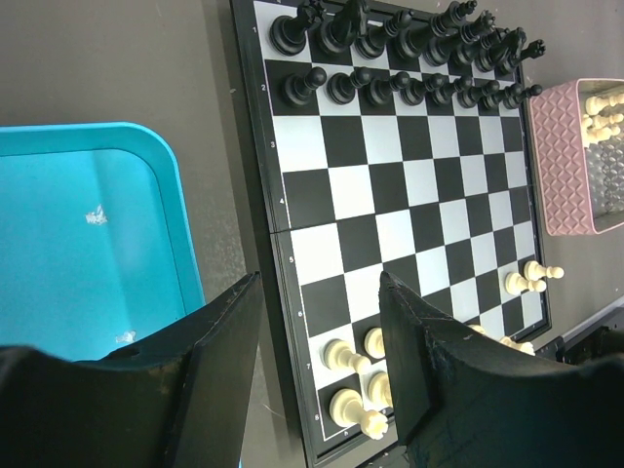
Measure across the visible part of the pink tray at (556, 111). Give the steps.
Physical size ≈ 16.6 cm
Opposite edges: (576, 80), (576, 234)
Apparent size = 234 − 80 = 154 px
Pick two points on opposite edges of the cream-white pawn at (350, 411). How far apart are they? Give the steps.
Physical size ≈ 3.9 cm
Opposite edges: (333, 396), (380, 437)
Apparent size = √((380 − 333)² + (437 − 396)²) = 62 px
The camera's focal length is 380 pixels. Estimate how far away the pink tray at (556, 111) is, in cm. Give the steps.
Distance = focal length × physical size / apparent size = 380 × 16.6 / 154 = 41.0 cm
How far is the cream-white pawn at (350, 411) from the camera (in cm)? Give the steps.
Distance = focal length × physical size / apparent size = 380 × 3.9 / 62 = 23.9 cm
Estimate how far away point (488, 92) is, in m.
0.339
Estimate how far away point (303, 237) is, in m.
0.246
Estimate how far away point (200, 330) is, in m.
0.090
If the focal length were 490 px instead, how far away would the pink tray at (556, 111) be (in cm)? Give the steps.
Distance = focal length × physical size / apparent size = 490 × 16.6 / 154 = 52.8 cm
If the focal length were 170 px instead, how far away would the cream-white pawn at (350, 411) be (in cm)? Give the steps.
Distance = focal length × physical size / apparent size = 170 × 3.9 / 62 = 10.7 cm
